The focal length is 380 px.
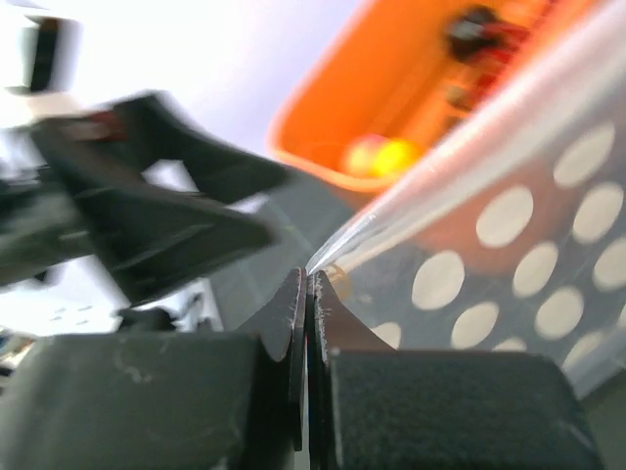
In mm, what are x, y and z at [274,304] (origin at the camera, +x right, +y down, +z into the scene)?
(-11, 19, 105)

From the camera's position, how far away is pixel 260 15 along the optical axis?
65.0cm

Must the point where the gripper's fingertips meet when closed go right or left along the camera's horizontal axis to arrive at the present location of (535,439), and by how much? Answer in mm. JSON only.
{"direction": "right", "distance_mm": 20}

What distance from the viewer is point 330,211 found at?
1.922ft

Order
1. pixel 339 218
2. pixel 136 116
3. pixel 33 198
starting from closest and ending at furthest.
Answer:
pixel 33 198 < pixel 136 116 < pixel 339 218

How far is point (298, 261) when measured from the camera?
1.854 feet

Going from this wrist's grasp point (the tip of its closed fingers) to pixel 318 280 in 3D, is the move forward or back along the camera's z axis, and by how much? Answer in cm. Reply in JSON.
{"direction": "back", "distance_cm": 2.0}

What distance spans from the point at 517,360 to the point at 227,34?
723mm

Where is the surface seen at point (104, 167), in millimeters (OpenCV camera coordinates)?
(-99, -31, 180)

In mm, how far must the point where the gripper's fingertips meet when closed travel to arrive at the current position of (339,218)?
411

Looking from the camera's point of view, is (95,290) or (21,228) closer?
(21,228)

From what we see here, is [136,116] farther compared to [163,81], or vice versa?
[163,81]

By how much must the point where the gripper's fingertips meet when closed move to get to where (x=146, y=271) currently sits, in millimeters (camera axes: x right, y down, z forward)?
(-86, 2, 53)

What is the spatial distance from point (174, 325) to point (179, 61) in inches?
17.09

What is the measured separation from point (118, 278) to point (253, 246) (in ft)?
0.229

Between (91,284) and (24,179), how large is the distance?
280 mm

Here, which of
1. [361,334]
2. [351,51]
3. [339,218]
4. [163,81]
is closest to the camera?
[361,334]

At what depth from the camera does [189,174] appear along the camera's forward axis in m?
0.289

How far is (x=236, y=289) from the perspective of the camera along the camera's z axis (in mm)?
645

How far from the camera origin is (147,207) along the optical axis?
7.55 inches

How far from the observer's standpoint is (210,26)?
0.632 meters

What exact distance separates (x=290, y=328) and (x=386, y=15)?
17.93 inches

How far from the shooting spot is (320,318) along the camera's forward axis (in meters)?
0.095

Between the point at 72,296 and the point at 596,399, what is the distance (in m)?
0.525

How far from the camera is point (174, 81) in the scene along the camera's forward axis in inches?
25.52

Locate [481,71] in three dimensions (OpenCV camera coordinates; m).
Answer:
(0.198, -0.193, 0.451)

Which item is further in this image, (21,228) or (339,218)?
(339,218)
